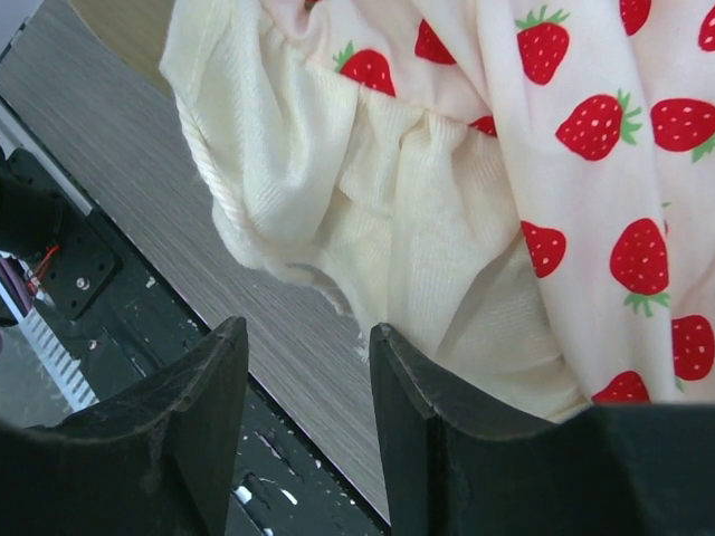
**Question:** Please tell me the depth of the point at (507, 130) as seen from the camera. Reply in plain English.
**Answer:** Relative to the camera, the point at (507, 130) sits at a depth of 13.1 cm.

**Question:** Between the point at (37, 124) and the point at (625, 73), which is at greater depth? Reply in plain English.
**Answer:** Of the point at (37, 124) and the point at (625, 73), the more distant from the viewpoint is the point at (37, 124).

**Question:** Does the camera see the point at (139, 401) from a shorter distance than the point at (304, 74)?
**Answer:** yes

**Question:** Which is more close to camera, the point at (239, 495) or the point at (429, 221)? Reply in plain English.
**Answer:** The point at (239, 495) and the point at (429, 221) differ in depth, and the closer of them is the point at (429, 221).

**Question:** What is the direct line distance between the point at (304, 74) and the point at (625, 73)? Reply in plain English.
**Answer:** The 3D distance between the point at (304, 74) and the point at (625, 73) comes to 8.5 cm.

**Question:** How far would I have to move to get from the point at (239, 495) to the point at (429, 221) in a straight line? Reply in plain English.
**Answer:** The point at (429, 221) lies at a distance from the point at (239, 495) of about 26.6 cm.

